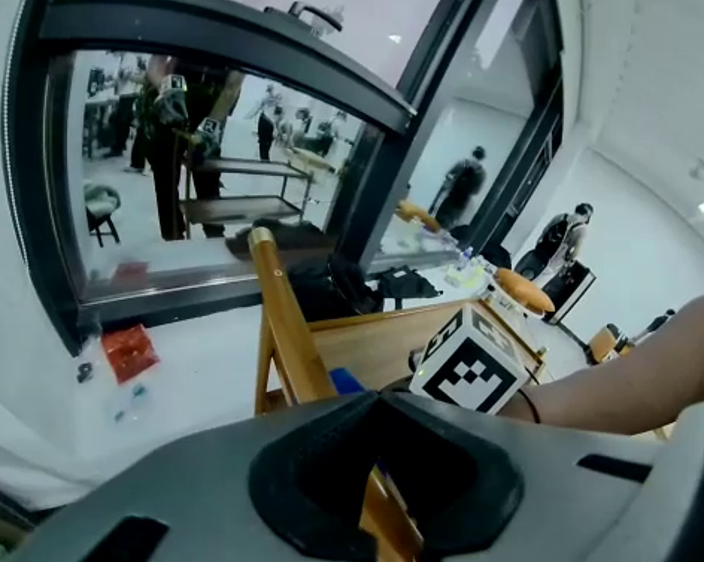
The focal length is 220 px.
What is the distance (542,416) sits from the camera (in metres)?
0.12

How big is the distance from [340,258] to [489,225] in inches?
72.13

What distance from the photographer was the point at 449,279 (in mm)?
1481

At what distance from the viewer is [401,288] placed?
106.1 centimetres

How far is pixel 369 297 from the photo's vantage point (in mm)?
887

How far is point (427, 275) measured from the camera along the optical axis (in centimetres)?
142.4

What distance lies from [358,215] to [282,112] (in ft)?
1.39

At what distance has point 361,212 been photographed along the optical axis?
802 mm

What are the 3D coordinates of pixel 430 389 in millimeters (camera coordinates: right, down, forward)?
(57, 81, 149)

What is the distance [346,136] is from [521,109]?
1.70 metres

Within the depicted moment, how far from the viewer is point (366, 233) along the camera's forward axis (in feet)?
2.63

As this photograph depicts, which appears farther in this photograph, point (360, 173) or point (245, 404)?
point (360, 173)

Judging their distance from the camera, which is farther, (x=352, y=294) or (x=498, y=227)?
(x=498, y=227)

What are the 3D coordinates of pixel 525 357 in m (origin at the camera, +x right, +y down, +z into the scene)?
(0.485, 0.216, 0.509)

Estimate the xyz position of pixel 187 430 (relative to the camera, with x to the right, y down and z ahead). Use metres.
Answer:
(-0.350, 0.306, 0.366)

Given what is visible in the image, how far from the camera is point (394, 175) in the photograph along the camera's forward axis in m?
0.68

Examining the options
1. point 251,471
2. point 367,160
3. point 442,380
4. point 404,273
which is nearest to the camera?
point 251,471

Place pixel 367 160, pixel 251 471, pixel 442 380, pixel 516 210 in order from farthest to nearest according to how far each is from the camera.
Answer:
pixel 516 210
pixel 367 160
pixel 442 380
pixel 251 471

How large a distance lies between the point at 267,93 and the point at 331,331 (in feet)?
1.83

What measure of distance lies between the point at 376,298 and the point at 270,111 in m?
0.72

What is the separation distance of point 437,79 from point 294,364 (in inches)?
31.73

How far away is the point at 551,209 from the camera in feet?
6.98

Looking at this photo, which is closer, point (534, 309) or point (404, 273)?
point (404, 273)
